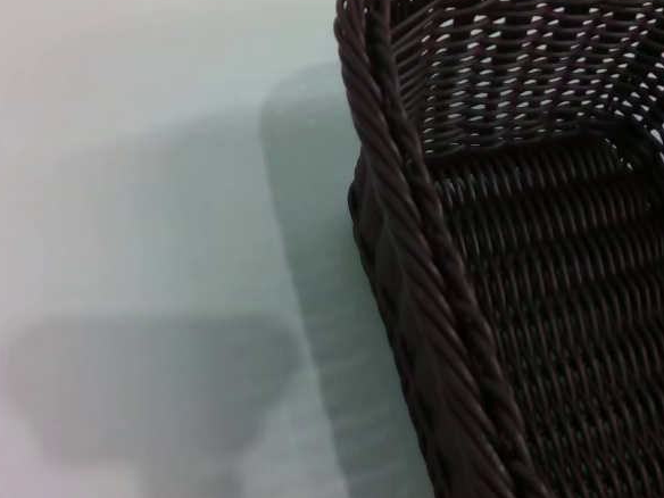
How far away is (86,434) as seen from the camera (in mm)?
250

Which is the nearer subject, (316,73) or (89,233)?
(89,233)

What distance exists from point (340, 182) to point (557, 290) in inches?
4.25

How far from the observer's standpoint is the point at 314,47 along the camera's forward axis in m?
0.355

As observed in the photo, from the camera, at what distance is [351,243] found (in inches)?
11.97

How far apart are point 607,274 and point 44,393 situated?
0.242 m

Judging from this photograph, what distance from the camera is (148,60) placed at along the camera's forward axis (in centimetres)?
33.4

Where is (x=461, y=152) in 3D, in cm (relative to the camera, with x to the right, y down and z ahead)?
(6.2, -4.6, 33.3)

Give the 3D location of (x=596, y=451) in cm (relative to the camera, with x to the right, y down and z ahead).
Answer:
(10.5, 8.1, 27.8)

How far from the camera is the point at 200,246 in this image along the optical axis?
0.292 m

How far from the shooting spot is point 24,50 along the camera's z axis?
32.6 centimetres

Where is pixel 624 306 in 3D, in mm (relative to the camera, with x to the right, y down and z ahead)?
(129, 26, 310)

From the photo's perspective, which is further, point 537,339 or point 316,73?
point 316,73

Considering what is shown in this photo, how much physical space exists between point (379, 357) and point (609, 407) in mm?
97

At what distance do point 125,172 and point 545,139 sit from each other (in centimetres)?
20.1

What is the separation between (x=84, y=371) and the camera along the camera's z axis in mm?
260

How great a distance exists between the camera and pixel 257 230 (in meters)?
0.300

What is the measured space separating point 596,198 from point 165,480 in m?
0.231

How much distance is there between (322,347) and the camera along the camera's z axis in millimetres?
280

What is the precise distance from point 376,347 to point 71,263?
0.128 metres
